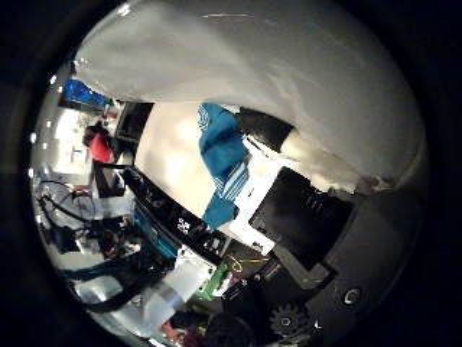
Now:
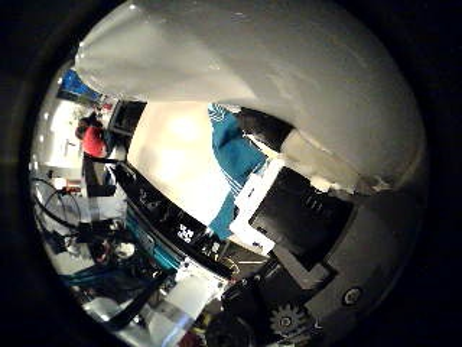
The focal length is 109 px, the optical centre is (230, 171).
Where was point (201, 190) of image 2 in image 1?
[196, 188]
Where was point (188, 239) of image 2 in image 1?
[185, 230]
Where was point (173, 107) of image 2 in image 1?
[173, 118]
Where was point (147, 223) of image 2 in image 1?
[152, 217]
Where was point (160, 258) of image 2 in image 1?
[163, 248]
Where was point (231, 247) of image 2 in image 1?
[232, 246]
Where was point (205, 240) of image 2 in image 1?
[206, 237]
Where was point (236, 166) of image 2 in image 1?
[217, 168]
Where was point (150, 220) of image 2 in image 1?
[154, 215]
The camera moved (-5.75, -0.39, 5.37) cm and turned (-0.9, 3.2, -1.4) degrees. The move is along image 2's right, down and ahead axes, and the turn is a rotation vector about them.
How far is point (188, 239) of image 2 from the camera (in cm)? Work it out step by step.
Match in image 1: (185, 230)
Lens distortion: too large to triangulate
Depth ≈ 30.6 cm
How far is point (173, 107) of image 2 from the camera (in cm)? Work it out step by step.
Match in image 1: (173, 118)
Lens distortion: too large to triangulate
Depth ≈ 37.7 cm
